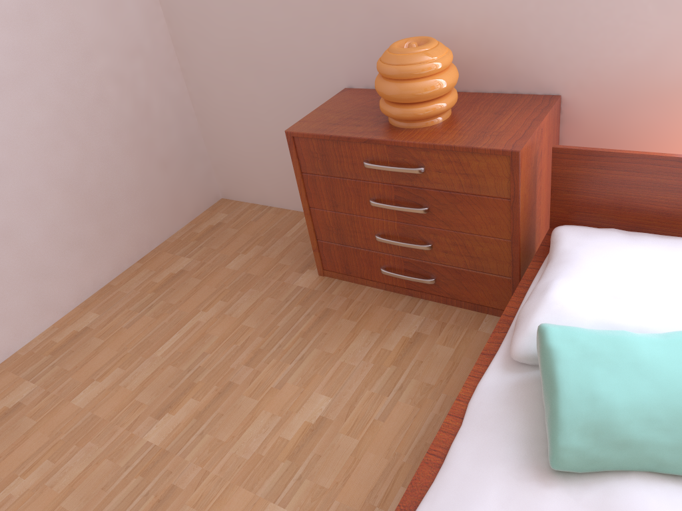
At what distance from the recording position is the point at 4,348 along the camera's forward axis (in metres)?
2.24

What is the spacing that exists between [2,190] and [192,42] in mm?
1012

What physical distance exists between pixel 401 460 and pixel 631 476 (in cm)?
64

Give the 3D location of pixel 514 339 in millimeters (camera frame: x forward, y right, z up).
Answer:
(1401, 412, -200)

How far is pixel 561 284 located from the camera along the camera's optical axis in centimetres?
146

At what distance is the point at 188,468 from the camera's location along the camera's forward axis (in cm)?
169

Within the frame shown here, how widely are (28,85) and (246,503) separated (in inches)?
65.3

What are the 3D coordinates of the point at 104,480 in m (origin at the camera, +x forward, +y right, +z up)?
(1.70, -0.68, -0.65)

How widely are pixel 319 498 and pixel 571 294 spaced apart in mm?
824

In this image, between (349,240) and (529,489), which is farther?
(349,240)

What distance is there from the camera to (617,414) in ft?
3.62

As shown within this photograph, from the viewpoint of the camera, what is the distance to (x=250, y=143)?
2749mm

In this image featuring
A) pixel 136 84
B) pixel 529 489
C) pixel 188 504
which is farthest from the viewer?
pixel 136 84

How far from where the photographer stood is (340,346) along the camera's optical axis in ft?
6.57

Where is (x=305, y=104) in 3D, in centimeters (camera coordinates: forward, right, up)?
(245, -15, 63)

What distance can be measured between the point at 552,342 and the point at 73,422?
1520mm

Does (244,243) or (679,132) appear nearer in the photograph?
(679,132)

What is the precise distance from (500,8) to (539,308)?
985mm

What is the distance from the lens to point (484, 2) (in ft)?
6.05

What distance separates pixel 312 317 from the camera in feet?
7.08

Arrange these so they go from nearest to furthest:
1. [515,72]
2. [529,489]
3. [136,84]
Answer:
[529,489]
[515,72]
[136,84]

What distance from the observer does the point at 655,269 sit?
1471 mm

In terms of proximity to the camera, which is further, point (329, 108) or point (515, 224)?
point (329, 108)
